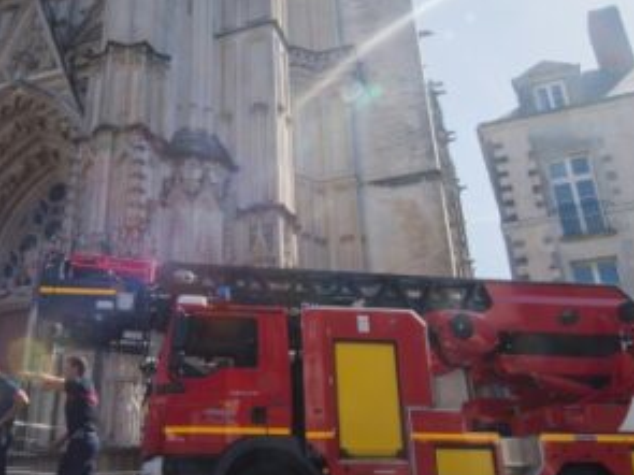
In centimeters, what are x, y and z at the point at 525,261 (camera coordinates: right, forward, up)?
(484, 1913, -48)

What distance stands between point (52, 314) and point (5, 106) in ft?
22.8

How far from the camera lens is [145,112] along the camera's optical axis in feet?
37.9

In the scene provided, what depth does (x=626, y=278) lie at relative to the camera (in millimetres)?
18608

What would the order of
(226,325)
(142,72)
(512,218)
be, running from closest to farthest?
(226,325) → (142,72) → (512,218)

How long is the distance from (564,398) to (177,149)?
6.51 metres

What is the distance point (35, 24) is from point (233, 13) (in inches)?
161

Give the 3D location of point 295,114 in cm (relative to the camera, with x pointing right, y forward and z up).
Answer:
(-50, 1644, 275)

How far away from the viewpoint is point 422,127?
16587 millimetres

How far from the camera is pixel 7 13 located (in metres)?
15.4

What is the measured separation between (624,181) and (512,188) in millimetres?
2465

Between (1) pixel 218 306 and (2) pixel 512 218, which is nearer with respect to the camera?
(1) pixel 218 306

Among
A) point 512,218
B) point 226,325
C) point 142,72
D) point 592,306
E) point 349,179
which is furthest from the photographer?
point 512,218

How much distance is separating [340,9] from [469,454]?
46.3 ft

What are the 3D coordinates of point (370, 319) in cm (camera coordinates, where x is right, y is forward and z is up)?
(44, 698, -72)

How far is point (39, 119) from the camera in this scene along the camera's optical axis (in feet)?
42.5

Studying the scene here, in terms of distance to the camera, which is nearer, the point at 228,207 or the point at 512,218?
the point at 228,207

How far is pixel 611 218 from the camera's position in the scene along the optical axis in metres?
19.3

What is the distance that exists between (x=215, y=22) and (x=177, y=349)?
971 centimetres

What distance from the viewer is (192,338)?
6.48 metres

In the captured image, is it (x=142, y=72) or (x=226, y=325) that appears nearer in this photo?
(x=226, y=325)

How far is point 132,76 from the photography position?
38.4 feet

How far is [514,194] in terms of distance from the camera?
1994cm
